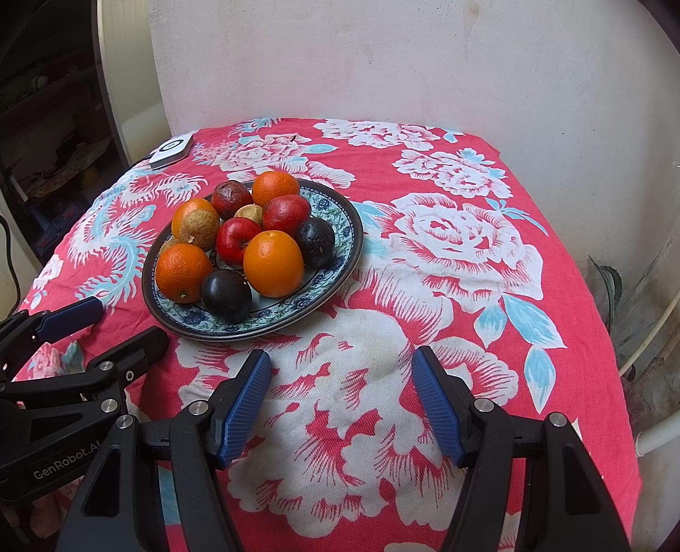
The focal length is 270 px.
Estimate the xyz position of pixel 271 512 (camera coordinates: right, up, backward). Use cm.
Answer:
(-2.8, -9.4, -7.5)

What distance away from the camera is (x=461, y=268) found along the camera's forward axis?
0.528ft

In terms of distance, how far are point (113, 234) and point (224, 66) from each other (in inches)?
12.50

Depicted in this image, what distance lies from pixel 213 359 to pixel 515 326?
16.6 centimetres

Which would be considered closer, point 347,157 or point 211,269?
point 211,269

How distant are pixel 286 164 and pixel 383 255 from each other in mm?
165

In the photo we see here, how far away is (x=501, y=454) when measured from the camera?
0.050 m

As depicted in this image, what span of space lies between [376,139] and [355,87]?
0.109 m

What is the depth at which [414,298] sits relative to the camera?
0.481ft

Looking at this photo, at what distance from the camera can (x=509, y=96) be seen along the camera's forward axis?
294 mm

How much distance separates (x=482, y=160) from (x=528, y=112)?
0.167 m

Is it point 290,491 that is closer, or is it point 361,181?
point 290,491

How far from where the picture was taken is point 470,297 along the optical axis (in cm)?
14.7

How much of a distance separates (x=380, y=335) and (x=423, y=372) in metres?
0.036

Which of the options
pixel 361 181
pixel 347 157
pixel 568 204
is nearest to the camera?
pixel 361 181

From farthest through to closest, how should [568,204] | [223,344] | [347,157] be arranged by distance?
[568,204], [347,157], [223,344]

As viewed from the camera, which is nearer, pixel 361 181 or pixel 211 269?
pixel 211 269

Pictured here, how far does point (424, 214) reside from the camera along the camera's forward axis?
20.6 cm

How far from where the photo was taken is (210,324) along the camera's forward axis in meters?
0.130

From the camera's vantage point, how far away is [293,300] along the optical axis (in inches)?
5.56

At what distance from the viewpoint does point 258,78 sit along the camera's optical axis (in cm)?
33.3

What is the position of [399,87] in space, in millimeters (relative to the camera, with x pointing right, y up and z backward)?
(87, 281, -329)

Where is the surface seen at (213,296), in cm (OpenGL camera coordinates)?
(-6.0, -0.9, -12.1)
